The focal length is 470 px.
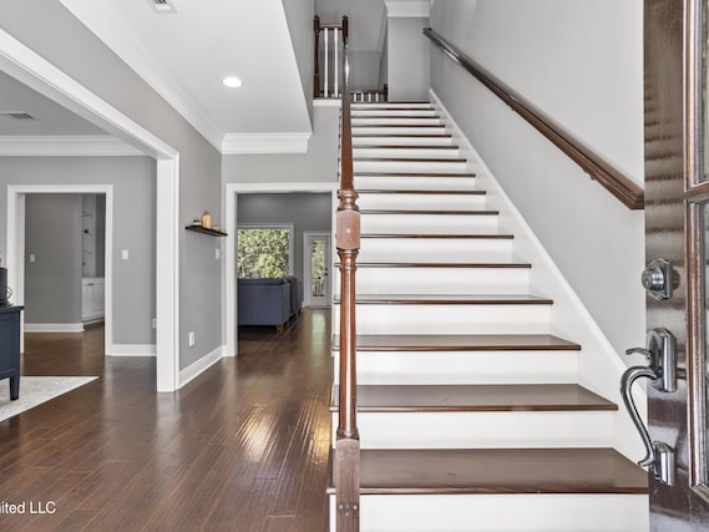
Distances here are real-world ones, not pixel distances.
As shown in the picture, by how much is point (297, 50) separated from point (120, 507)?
2913 mm

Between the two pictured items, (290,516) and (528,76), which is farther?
(528,76)

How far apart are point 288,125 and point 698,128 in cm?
439

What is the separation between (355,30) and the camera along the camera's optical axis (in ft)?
26.3

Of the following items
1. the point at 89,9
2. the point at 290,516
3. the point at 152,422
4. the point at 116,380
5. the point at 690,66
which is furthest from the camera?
the point at 116,380

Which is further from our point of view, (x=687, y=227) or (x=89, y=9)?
(x=89, y=9)

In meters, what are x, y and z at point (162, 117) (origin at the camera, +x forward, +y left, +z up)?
(3.54, 1.45, 1.12)

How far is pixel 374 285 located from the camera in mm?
2579

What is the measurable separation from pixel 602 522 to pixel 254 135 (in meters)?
4.57

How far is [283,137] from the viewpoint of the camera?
5.06 metres

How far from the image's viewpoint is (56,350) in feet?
18.5

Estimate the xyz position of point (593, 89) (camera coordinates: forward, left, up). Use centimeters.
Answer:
(190, -95, 70)

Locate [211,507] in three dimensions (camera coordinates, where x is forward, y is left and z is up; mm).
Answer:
(1966, 601, -1013)

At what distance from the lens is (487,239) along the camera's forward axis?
282 centimetres

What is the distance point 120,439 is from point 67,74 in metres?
2.01

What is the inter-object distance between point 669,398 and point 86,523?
6.78 ft

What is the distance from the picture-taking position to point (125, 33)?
2772 mm

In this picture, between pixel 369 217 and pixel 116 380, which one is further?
pixel 116 380

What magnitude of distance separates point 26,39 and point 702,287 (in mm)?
2516

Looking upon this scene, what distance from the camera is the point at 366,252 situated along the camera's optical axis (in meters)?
2.85

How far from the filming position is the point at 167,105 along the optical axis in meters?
3.63

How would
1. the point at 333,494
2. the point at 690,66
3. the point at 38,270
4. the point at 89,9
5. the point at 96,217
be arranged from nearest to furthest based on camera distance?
the point at 690,66
the point at 333,494
the point at 89,9
the point at 38,270
the point at 96,217

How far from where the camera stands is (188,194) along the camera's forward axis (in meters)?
4.16
